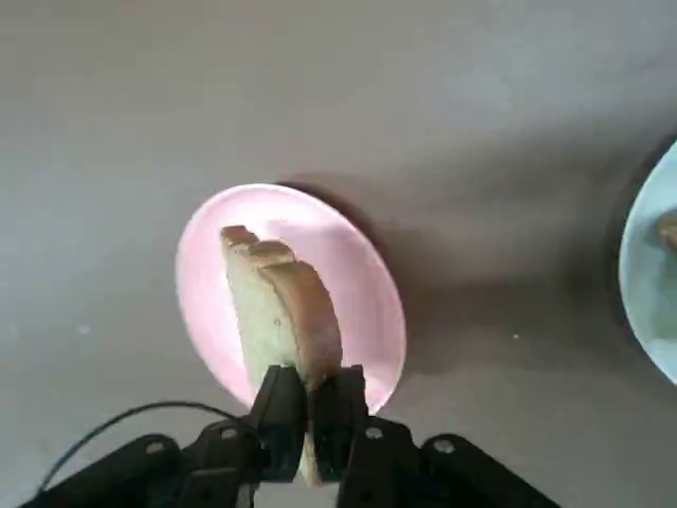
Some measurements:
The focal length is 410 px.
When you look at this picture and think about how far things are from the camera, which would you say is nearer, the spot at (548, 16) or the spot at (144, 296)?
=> the spot at (548, 16)
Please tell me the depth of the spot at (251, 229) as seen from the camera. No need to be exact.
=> 316 mm
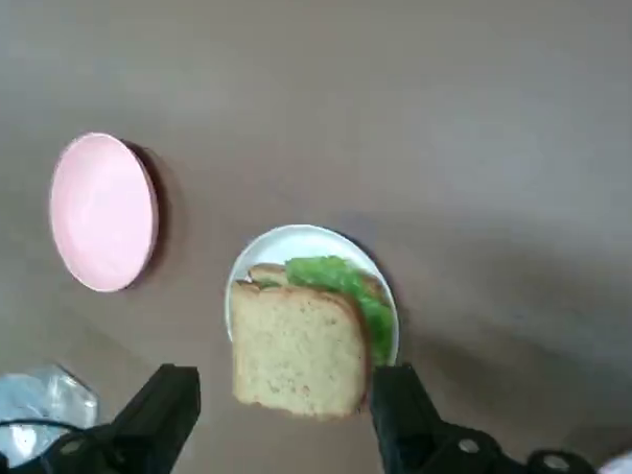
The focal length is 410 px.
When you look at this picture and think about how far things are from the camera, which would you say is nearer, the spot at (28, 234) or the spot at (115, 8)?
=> the spot at (115, 8)
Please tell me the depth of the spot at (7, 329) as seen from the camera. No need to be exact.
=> 680 mm
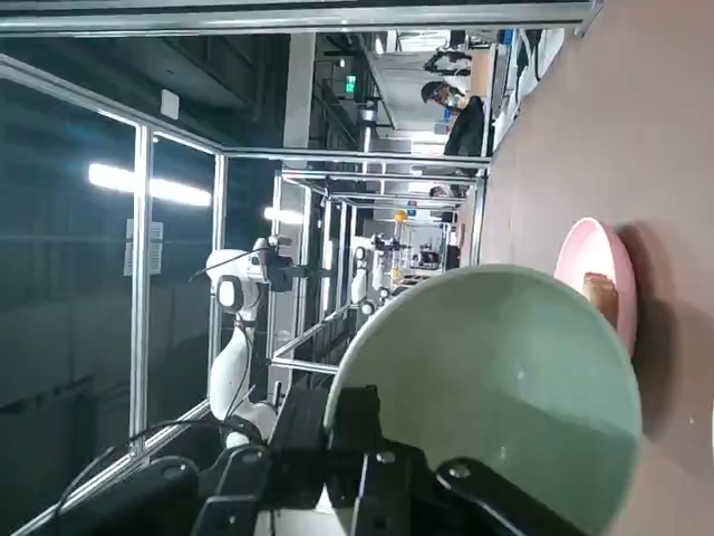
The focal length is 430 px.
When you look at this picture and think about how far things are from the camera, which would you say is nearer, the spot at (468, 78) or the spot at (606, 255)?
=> the spot at (606, 255)
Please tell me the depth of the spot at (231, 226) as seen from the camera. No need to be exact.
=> 4265 mm
